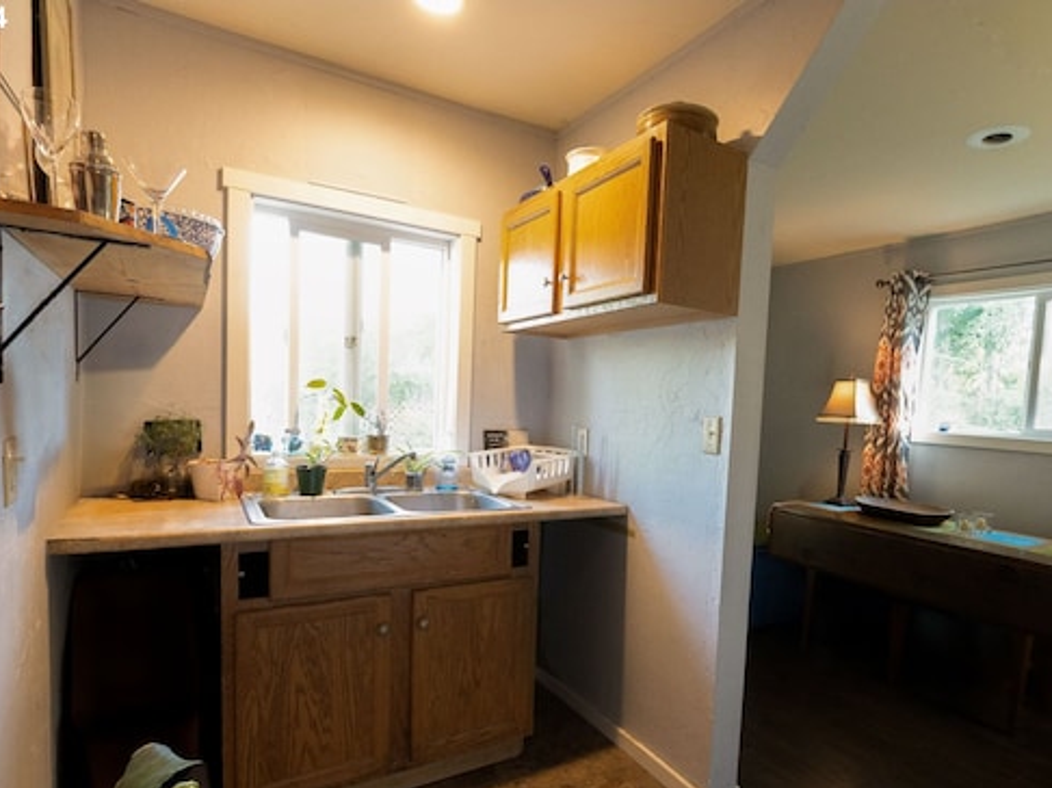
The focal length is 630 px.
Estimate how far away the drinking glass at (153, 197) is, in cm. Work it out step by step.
Opposite edges: (128, 160), (166, 233)
Actual span ~ 26.1 cm
Span in pixels = sqrt((166 - 128)**2 + (233 - 160)**2) = 82 px
Depth = focal length * actual span / span in pixels = 630 * 26.1 / 82 = 200.5 cm
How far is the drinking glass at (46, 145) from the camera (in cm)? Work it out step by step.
Opposite edges: (41, 85), (69, 206)
Actual span ~ 22.0 cm
Span in pixels = sqrt((69 - 41)**2 + (206 - 85)**2) = 124 px
Depth = focal length * actual span / span in pixels = 630 * 22.0 / 124 = 111.8 cm
